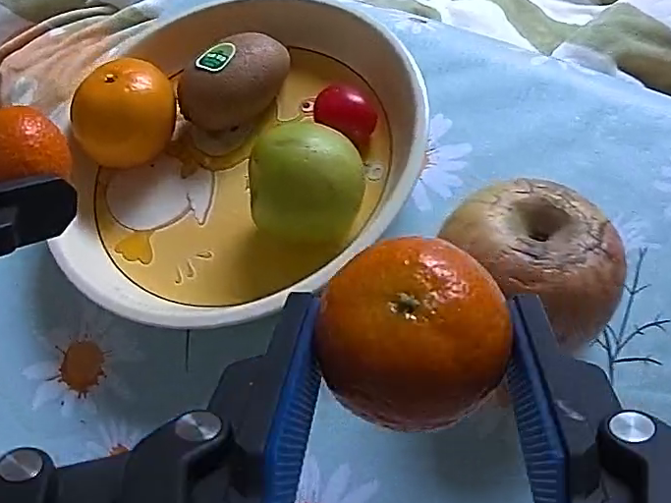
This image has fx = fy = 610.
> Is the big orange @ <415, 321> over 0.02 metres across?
yes
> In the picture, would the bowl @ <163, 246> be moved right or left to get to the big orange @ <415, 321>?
right
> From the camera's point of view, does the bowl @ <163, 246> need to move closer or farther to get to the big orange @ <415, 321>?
closer
